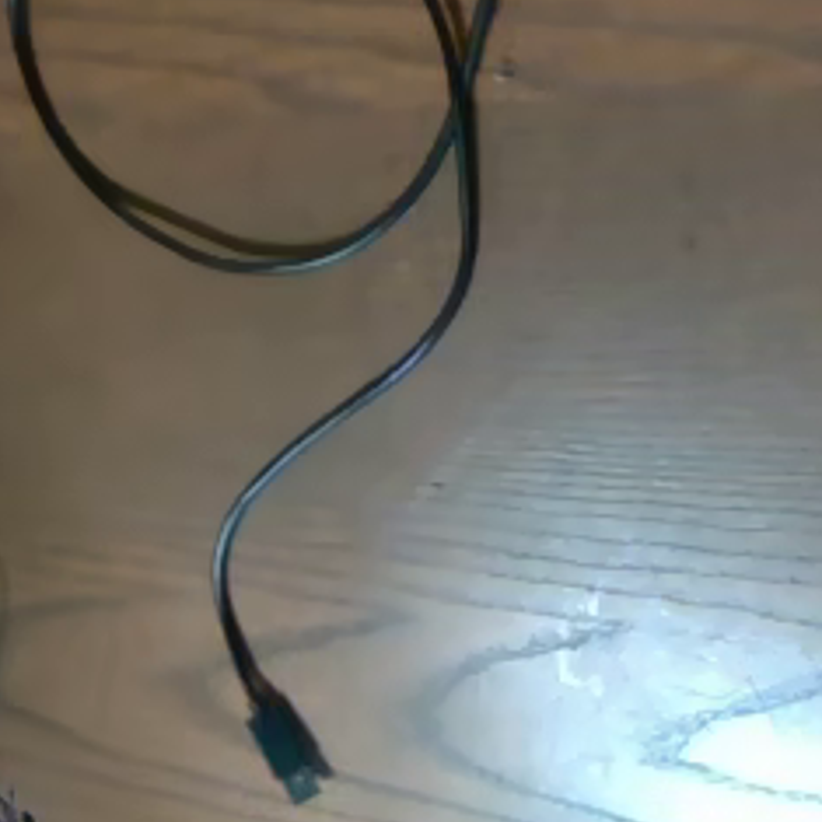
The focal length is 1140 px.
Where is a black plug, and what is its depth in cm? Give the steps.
Location: (278, 725)
Edges: (257, 695), (315, 791)
Span in pixels = sqrt((315 - 257)^2 + (791 - 695)^2) = 112 px
True span ≈ 4.4 cm
Depth = focal length * true span / span in pixels = 1140 * 4.4 / 112 = 44.8 cm
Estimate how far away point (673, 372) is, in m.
0.37
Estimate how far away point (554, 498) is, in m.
0.40
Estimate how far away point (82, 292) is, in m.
0.43
